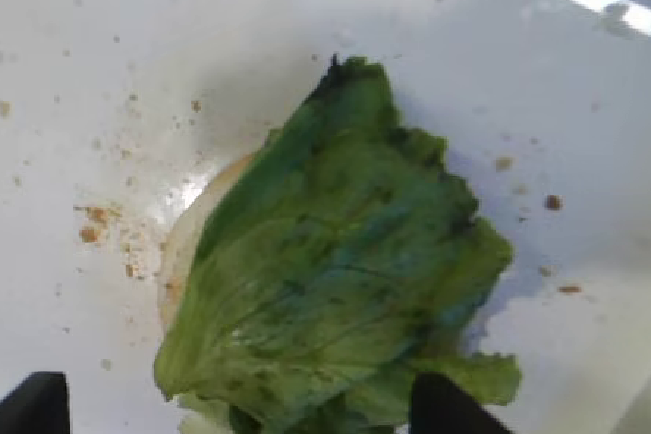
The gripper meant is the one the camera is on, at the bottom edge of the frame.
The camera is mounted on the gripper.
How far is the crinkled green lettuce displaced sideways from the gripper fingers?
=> Right by 2.5 centimeters
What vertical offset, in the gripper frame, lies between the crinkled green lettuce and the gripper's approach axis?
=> Up by 0.8 centimeters
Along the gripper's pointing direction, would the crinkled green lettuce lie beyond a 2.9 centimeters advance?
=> Yep
